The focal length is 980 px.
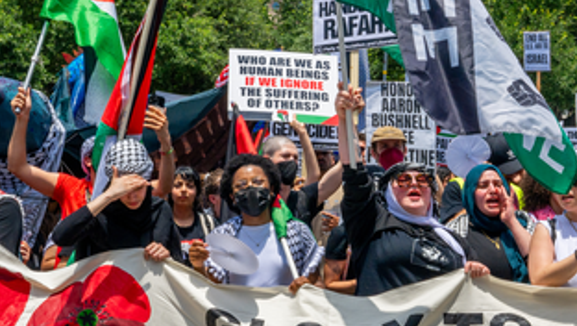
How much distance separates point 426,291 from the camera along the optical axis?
13.3 feet

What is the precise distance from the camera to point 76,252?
4.56 m

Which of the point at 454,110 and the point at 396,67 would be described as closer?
the point at 454,110

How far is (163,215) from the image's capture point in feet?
15.0

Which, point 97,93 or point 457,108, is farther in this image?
point 97,93

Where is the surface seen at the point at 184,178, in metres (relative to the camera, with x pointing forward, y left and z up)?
(5.06, 0.54, -0.08)

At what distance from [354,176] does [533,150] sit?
73cm

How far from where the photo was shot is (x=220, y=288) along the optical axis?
4.14m

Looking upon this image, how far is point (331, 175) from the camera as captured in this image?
540 centimetres

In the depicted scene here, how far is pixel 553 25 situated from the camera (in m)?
24.7

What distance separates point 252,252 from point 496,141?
249 centimetres

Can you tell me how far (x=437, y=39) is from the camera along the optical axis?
160 inches

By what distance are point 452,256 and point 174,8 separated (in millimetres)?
28959

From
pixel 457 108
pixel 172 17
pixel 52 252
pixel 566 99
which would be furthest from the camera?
pixel 172 17

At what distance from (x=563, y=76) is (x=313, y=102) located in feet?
51.4

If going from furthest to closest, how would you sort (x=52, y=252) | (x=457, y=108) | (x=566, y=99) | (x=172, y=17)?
(x=172, y=17) > (x=566, y=99) > (x=52, y=252) > (x=457, y=108)

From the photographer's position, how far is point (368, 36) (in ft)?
27.1

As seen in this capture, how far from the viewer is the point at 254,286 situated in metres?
4.44

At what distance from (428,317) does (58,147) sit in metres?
2.68

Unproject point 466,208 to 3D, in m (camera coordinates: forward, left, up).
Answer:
(4.89, -0.89, -0.22)

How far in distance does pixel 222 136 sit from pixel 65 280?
20.2ft

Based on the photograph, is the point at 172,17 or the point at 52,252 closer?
the point at 52,252

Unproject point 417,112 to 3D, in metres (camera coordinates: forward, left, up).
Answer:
(9.62, -1.26, 0.50)
